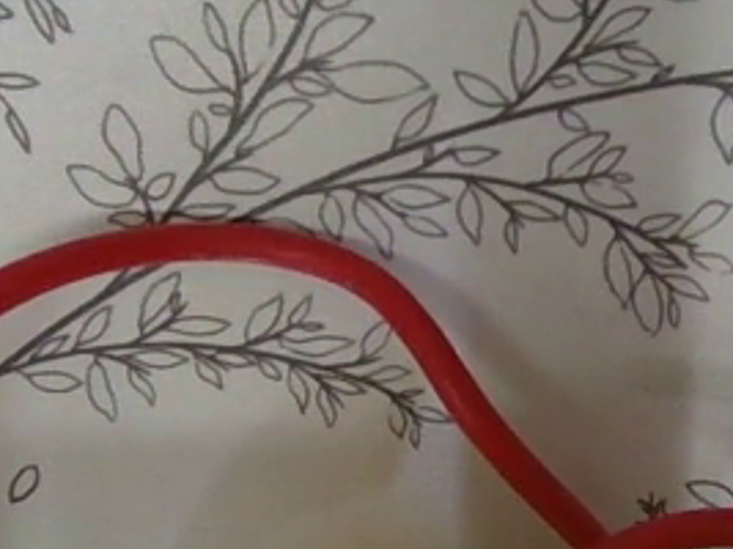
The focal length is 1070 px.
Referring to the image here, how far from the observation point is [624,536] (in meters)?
0.083

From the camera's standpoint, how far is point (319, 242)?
84 millimetres

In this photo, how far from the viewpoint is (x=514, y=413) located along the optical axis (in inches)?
3.44

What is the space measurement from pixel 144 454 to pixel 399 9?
0.139ft

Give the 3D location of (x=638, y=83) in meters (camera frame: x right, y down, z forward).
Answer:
(0.020, -0.014, 0.078)

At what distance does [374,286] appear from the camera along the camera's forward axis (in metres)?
0.084

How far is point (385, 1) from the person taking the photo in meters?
0.079

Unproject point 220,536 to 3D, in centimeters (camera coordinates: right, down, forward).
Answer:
(-1.2, 2.2, 9.4)

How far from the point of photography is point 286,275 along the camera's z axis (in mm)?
86

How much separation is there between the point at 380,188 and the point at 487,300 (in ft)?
0.040

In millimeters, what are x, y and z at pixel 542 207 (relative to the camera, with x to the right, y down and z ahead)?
(14, -5, 82)

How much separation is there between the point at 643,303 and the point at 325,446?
2.9 centimetres

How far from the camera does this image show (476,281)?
0.276ft

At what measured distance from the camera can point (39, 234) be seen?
87 mm

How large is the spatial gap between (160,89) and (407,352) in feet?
0.092

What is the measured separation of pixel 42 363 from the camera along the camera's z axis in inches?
3.57

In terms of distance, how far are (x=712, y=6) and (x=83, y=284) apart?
5.3cm

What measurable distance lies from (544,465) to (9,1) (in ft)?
0.181
